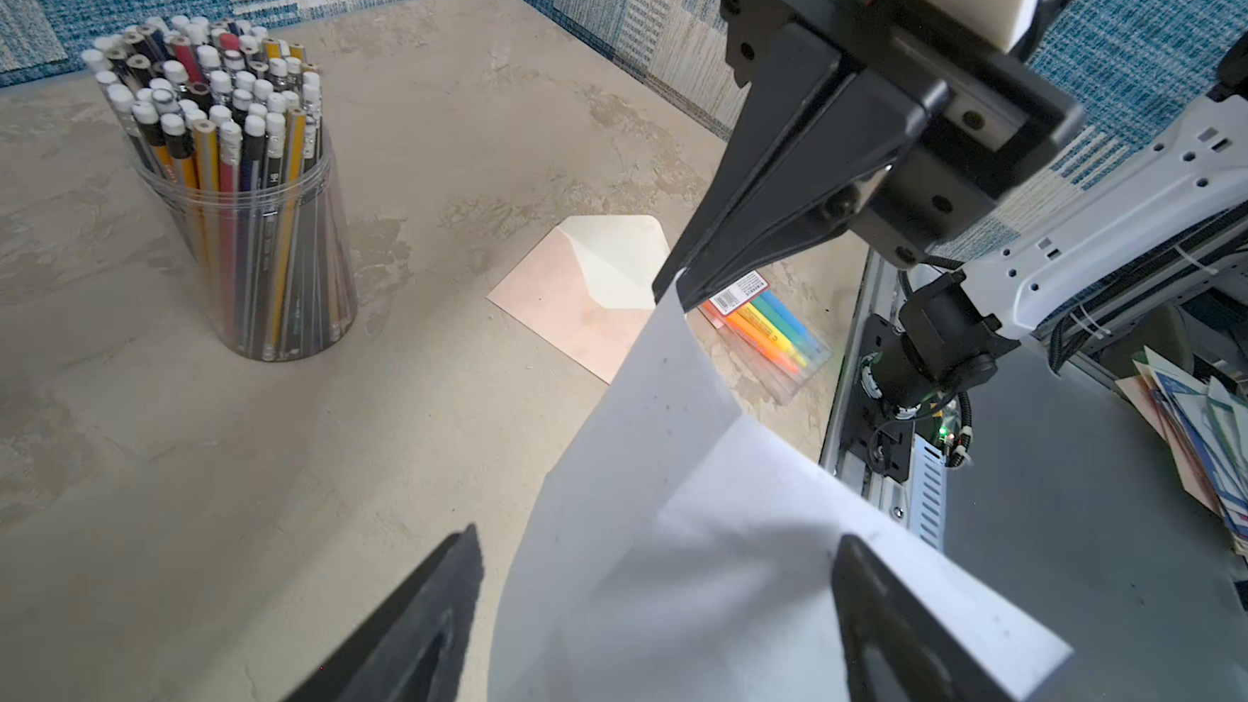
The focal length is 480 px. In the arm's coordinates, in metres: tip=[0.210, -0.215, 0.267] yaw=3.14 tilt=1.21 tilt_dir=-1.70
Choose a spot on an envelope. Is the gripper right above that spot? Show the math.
Envelope: pixel (578, 288)
Spot straight below the gripper: (508, 682)
Gap right in the image ≈ 0.014 m
Gap up in the image ≈ 0.283 m
Image right, in the arm's axes = (cos(yaw), sin(yaw)) = (cos(3.14), sin(3.14)) = (-1.000, 0.002)
Image up, in the arm's axes = (-sin(yaw), cos(yaw)) = (-0.002, -1.000)
Move = gap right * image right + gap up * image up = 0.014 * (-1.000, 0.002) + 0.283 * (-0.002, -1.000) = (-0.015, -0.283) m
Goal = tip + move = (0.210, -0.215) + (-0.015, -0.283) = (0.195, -0.498) m
Distance to move = sqrt((-0.015)^2 + (-0.283)^2) = 0.283 m
Lined up (within 0.02 m)? 0.283 >= 0.02, so no
